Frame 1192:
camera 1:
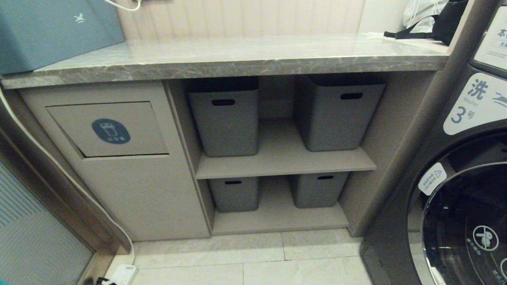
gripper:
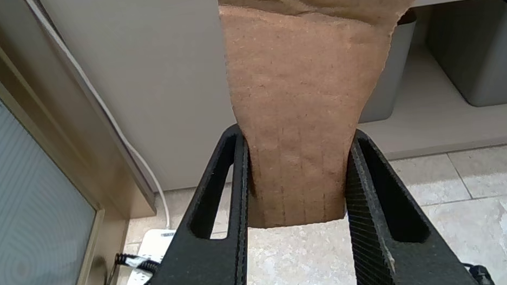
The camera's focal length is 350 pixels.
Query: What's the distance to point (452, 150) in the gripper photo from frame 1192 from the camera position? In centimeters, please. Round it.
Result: The depth at point (452, 150) in the gripper photo from frame 1192 is 90 centimetres.
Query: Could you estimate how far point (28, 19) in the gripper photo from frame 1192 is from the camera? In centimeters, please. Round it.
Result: The camera sees point (28, 19) in the gripper photo from frame 1192 at a depth of 53 centimetres.
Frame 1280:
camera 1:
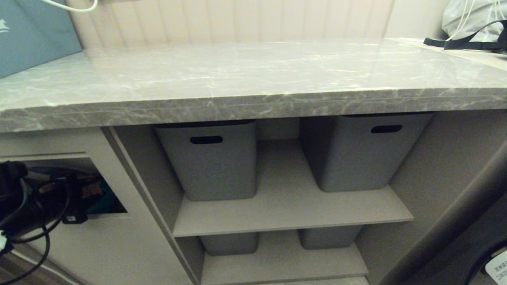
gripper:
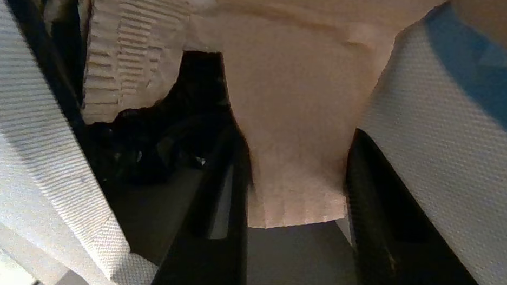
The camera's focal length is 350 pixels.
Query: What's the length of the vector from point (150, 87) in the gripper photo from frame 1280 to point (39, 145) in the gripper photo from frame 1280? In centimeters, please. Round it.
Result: Point (39, 145) in the gripper photo from frame 1280 lies at a distance from point (150, 87) in the gripper photo from frame 1280 of about 12 centimetres.
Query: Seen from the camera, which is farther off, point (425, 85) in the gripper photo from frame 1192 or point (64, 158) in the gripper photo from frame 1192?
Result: For point (425, 85) in the gripper photo from frame 1192 versus point (64, 158) in the gripper photo from frame 1192, the deeper object is point (425, 85) in the gripper photo from frame 1192.
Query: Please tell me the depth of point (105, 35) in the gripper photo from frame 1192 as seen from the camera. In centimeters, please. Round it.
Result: The distance from the camera to point (105, 35) in the gripper photo from frame 1192 is 59 centimetres.
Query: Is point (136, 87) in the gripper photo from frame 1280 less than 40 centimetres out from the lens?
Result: Yes.
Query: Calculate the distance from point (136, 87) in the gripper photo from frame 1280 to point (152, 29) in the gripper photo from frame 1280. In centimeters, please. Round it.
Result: As the crow flies, point (136, 87) in the gripper photo from frame 1280 to point (152, 29) in the gripper photo from frame 1280 is 3 centimetres.
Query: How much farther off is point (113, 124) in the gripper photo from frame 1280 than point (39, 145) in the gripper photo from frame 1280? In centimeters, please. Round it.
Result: The distance from the camera to point (113, 124) in the gripper photo from frame 1280 minus the distance to point (39, 145) in the gripper photo from frame 1280 comes out to 11 centimetres.
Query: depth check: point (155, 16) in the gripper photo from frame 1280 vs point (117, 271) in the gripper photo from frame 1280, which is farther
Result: Of point (155, 16) in the gripper photo from frame 1280 and point (117, 271) in the gripper photo from frame 1280, the more remote from the camera is point (155, 16) in the gripper photo from frame 1280.
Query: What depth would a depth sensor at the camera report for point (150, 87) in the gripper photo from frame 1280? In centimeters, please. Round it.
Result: From where the picture was taken, point (150, 87) in the gripper photo from frame 1280 is about 20 centimetres away.
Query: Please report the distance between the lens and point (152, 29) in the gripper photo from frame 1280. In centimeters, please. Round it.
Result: The camera is separated from point (152, 29) in the gripper photo from frame 1280 by 19 centimetres.
